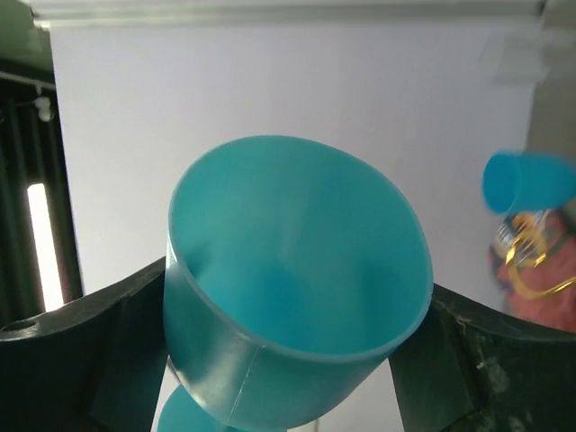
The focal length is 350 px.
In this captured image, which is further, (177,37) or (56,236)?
(56,236)

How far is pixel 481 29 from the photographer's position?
0.660 metres

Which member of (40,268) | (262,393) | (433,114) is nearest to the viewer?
(262,393)

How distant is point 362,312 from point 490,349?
60 millimetres

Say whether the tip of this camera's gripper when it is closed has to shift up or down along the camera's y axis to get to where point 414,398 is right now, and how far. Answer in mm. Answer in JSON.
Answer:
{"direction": "down", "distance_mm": 35}

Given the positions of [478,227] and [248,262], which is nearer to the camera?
[248,262]

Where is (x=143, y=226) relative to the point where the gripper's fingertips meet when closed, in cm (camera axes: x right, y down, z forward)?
(-30.3, -0.4, 62.1)

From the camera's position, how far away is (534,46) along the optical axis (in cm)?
66.4

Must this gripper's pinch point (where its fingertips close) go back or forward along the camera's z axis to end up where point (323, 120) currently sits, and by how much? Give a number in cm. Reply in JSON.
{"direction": "forward", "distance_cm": 56.0}

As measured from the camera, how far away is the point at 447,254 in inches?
30.42

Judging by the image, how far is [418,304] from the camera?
97mm

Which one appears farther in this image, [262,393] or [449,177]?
[449,177]

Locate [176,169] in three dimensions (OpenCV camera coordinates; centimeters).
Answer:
(-22.2, -10.5, 73.9)

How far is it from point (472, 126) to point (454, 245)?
251mm

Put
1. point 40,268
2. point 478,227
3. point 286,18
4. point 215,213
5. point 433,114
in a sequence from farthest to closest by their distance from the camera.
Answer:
1. point 40,268
2. point 478,227
3. point 433,114
4. point 286,18
5. point 215,213

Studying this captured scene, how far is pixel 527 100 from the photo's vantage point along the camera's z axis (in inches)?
27.13

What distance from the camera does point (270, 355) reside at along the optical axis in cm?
7.3

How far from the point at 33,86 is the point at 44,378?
2498 millimetres

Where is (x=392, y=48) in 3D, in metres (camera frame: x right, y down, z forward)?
(0.210, -0.329, 0.672)

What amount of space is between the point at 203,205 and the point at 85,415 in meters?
0.064

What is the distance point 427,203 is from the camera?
2.448ft

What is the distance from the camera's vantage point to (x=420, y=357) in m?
0.100

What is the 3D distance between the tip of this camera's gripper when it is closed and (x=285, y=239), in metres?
0.013

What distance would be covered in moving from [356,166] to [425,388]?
7.2 centimetres

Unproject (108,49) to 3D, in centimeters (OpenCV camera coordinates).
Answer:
(-33.9, -33.2, 67.9)

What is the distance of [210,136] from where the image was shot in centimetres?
72.0

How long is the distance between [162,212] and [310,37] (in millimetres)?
466
